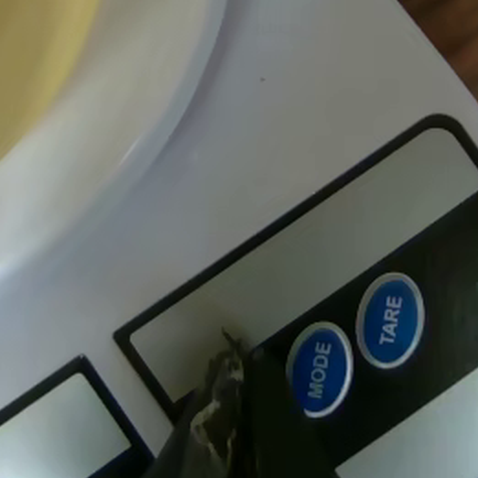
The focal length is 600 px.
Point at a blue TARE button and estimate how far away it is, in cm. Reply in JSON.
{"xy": [391, 323], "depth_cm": 9.9}
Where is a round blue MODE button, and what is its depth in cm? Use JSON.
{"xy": [317, 369], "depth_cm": 9.9}
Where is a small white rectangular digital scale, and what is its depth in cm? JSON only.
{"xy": [330, 99], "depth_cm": 10.4}
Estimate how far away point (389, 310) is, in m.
0.10
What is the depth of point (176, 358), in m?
0.10
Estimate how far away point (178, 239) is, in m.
0.10
